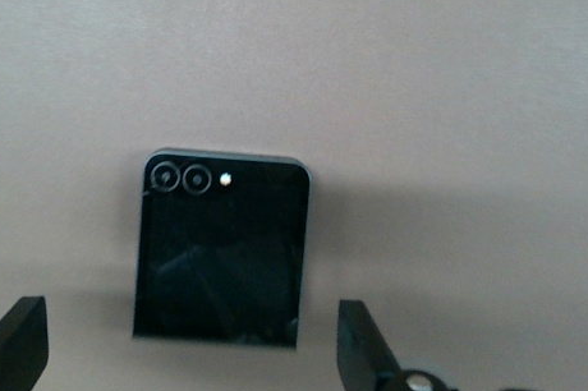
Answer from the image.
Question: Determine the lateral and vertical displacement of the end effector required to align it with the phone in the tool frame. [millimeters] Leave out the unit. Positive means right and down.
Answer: (8, -4)

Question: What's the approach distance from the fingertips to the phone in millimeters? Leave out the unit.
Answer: 55

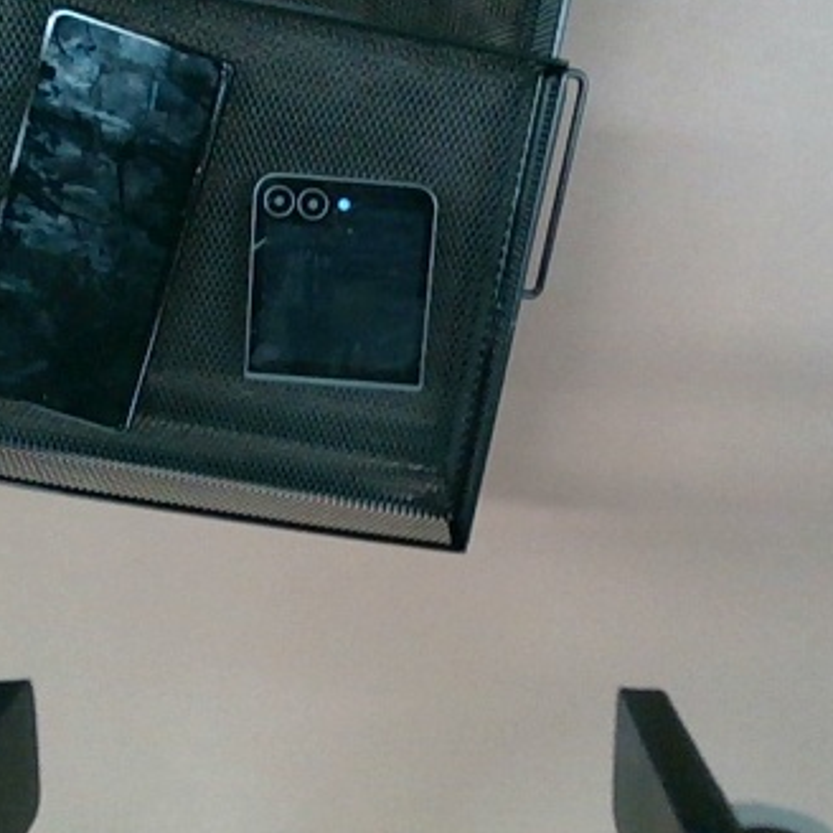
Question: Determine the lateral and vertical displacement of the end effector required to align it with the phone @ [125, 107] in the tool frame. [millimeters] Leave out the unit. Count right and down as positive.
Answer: (-95, -130)

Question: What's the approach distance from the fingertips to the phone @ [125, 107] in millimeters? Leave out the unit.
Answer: 239

